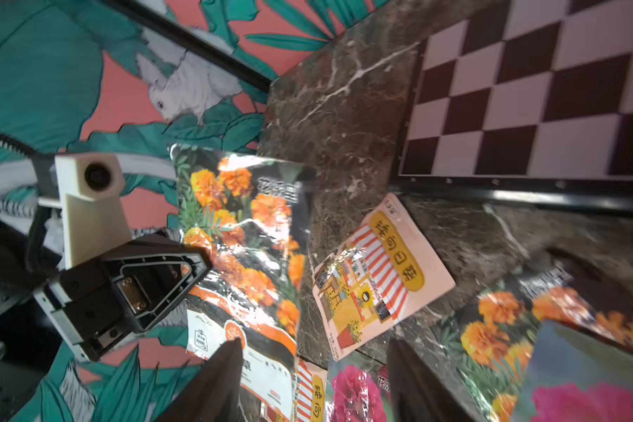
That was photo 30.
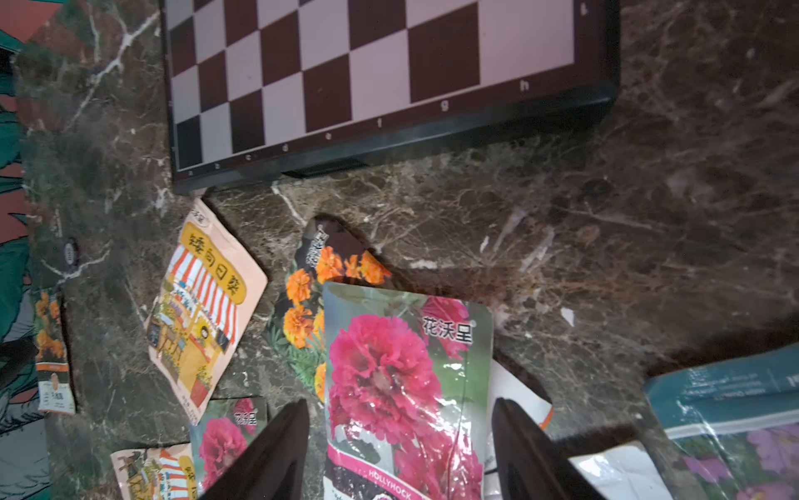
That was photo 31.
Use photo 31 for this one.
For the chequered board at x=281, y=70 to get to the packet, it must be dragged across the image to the right.
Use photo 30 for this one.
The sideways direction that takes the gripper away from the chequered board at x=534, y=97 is left.
